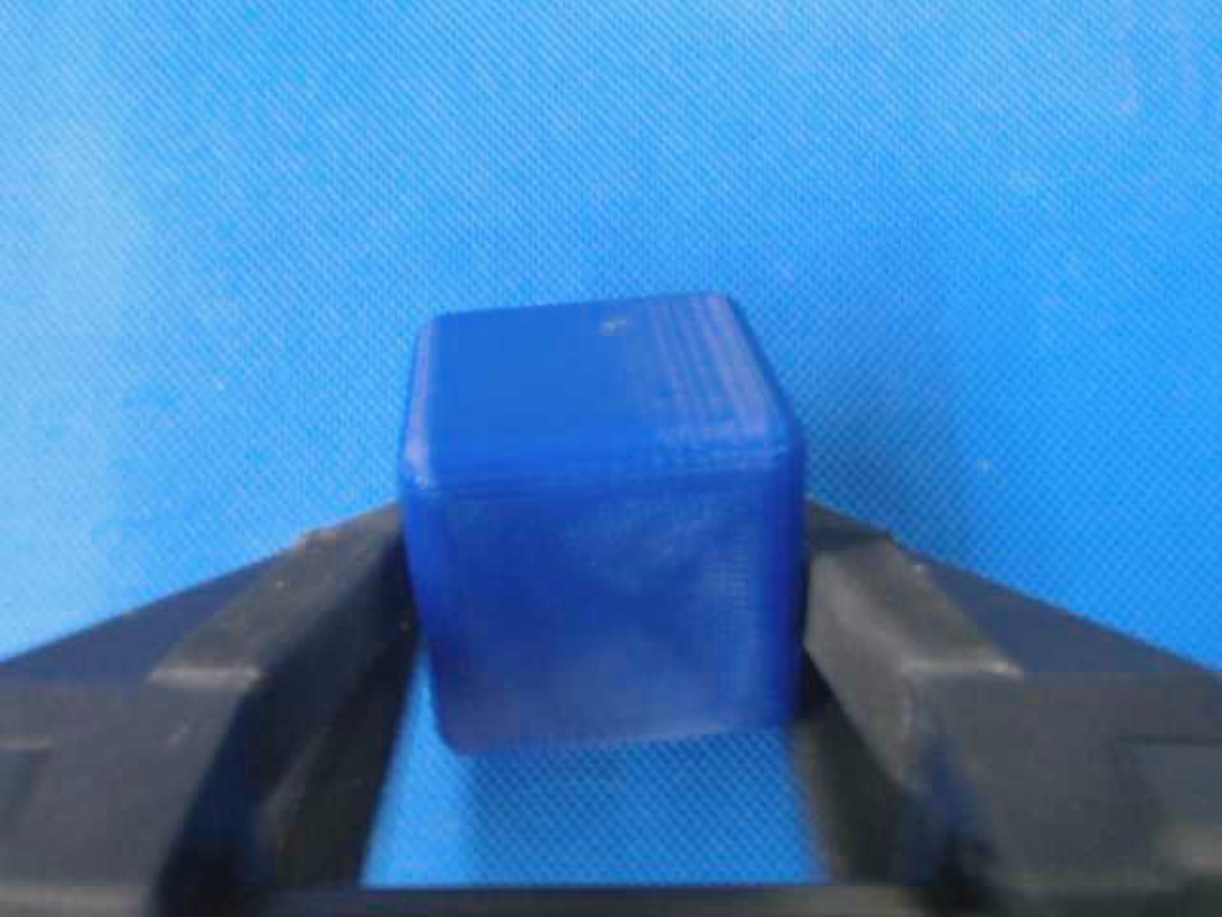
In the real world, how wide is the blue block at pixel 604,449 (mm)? approximately 37 millimetres
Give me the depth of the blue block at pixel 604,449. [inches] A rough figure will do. approximately 4 inches
